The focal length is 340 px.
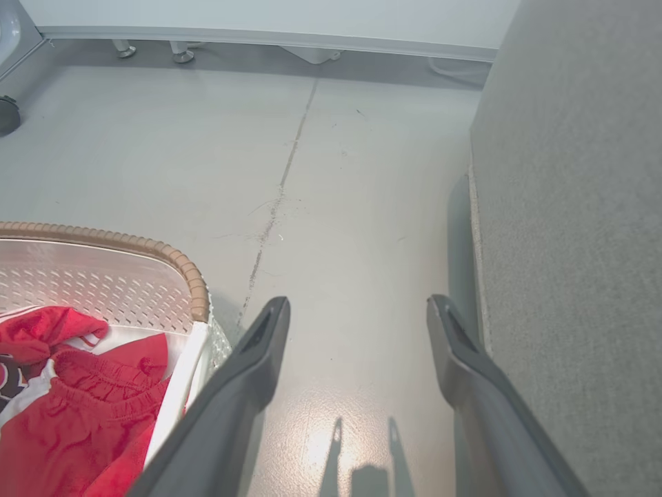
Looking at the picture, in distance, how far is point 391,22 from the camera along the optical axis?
48.1cm

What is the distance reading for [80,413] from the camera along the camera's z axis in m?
0.262

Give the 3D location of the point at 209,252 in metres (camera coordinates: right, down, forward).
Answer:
(-0.140, 0.005, 0.404)

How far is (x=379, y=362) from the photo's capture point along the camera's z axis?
33.2cm

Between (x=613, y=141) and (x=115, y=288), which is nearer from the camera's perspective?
(x=613, y=141)

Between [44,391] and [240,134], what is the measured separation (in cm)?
37.6

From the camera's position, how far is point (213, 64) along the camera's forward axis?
23.76 inches

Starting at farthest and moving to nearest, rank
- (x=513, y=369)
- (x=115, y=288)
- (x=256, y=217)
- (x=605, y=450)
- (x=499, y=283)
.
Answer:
1. (x=256, y=217)
2. (x=115, y=288)
3. (x=499, y=283)
4. (x=513, y=369)
5. (x=605, y=450)

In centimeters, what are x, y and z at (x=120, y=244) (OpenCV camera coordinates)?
(-14.0, -0.3, 23.4)

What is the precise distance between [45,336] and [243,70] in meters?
0.488

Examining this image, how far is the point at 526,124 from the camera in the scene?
0.703ft

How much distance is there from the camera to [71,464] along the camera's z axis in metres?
0.245

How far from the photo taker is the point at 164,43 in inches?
25.17

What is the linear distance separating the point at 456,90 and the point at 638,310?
0.536m

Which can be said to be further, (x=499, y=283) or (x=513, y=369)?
(x=499, y=283)

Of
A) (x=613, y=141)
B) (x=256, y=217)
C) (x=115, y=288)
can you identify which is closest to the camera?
(x=613, y=141)

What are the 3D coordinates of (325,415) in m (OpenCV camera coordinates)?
(-0.005, 0.152, 0.310)

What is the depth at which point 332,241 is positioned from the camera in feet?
1.332

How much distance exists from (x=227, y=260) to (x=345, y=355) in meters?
0.172

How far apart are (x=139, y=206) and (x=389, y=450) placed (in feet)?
1.311

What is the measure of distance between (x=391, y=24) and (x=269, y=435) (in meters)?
0.538

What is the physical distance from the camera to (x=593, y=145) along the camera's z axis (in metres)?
0.142

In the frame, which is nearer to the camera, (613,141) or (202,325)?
(613,141)
